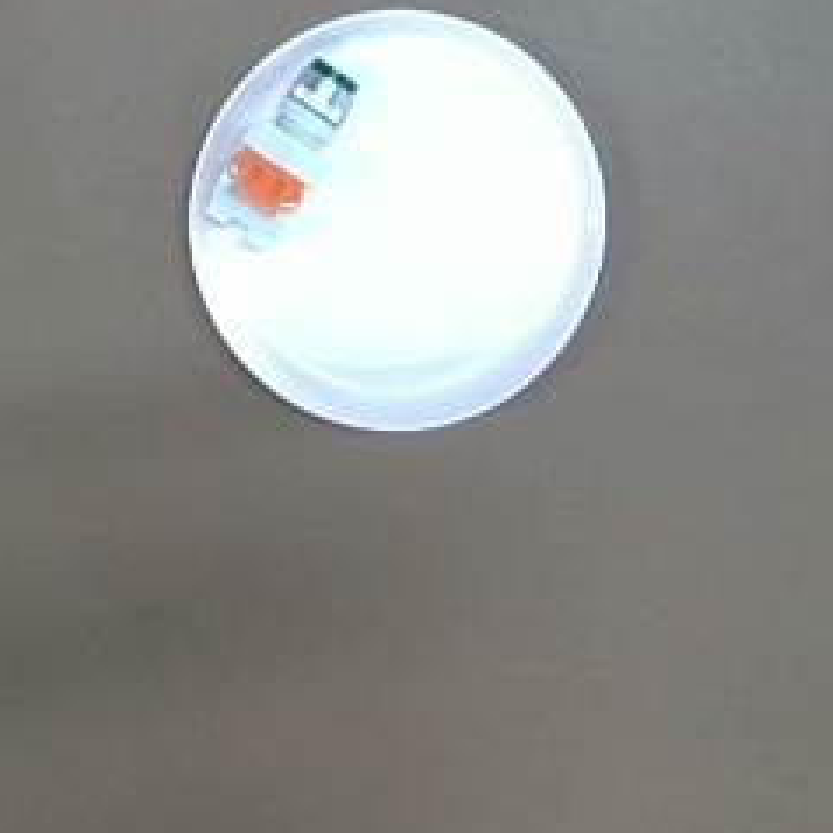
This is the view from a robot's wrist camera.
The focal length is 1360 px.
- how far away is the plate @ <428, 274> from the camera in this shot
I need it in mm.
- 614mm.
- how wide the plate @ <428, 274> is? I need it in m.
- 0.183m.
